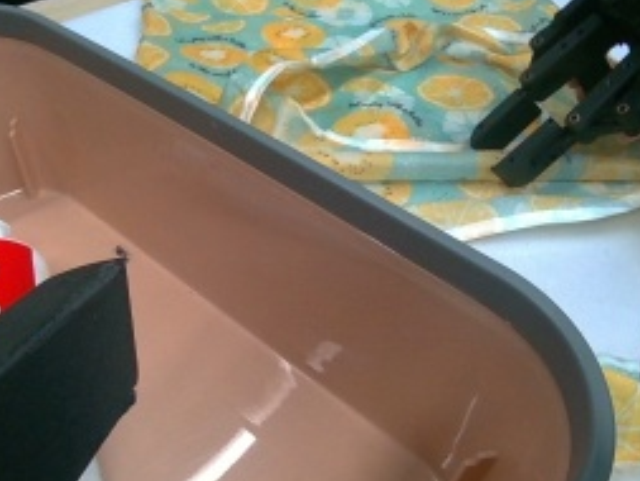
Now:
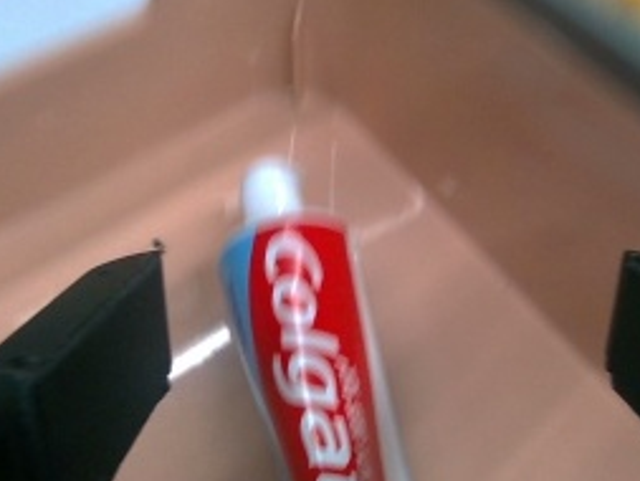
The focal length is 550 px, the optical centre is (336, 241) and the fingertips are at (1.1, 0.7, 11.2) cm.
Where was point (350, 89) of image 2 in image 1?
[69, 180]
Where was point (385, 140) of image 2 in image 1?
[100, 211]
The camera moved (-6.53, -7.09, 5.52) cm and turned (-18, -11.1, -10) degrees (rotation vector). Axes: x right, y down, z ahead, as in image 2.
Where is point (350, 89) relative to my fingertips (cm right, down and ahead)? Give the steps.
In image 1: (69, 180)
Lens distortion: small
Without the rotation = (69, 180) rotated by (18, 11.1, 10) degrees = (202, -35)
Parallax in x = 202 - 350 = -148 px
Pixels from centre = 202 - 336 = -134 px
Depth = (focal length * move right - pixels from centre * move ahead) / parallax = (550 * (-6.53) - (-134) * 5.52) / (-148) = (-3591.5 - (-739.68)) / (-148) = -2851.82 / (-148) = 19.3 cm
Right of the camera = (x - centre x) * depth / focal length = (350 - 336) * 19.3 / 550 = 0.5 cm
Down from the camera = (y - centre y) * depth / focal length = (89 - 241) * 19.3 / 550 = -5.3 cm
From the fingertips = (right, down, depth) - fingertips = (0.5, -5.3, 19.3) - (1.1, 0.7, 11.2) = (-0.6, -6.0, 8.1) cm
Is that point where the fingertips would close? no
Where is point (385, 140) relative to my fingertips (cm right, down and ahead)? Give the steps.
In image 1: (100, 211)
Lens distortion: small
Without the rotation = (100, 211) rotated by (18, 11.1, 10) degrees = (229, 3)
Parallax in x = 229 - 385 = -156 px
Pixels from centre = 229 - 336 = -107 px
Depth = (focal length * move right - pixels from centre * move ahead) / parallax = (550 * (-6.53) - (-107) * 5.52) / (-156) = (-3591.5 - (-590.64)) / (-156) = -3000.86 / (-156) = 19.2 cm
Right of the camera = (x - centre x) * depth / focal length = (385 - 336) * 19.2 / 550 = 1.7 cm
Down from the camera = (y - centre y) * depth / focal length = (140 - 241) * 19.2 / 550 = -3.5 cm
From the fingertips = (right, down, depth) - fingertips = (1.7, -3.5, 19.2) - (1.1, 0.7, 11.2) = (0.6, -4.2, 8.0) cm
Is that point where the fingertips would close? no
